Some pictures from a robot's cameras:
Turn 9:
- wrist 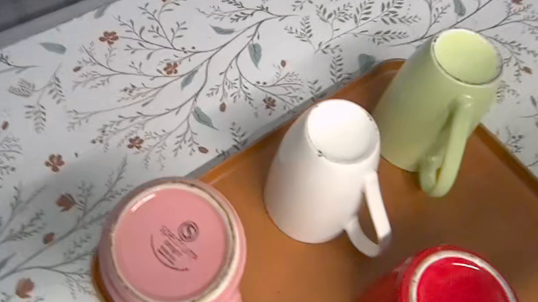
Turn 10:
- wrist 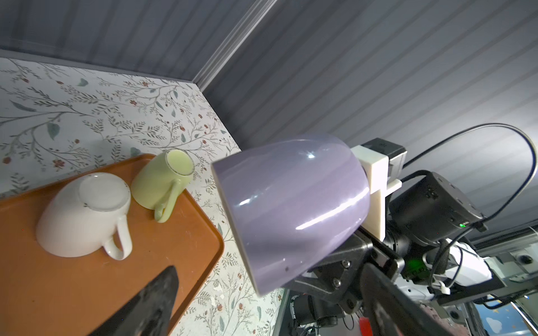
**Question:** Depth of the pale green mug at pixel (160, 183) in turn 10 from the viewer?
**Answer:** About 32.8 cm.

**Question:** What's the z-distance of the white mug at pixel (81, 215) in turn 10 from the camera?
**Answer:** About 21.1 cm.

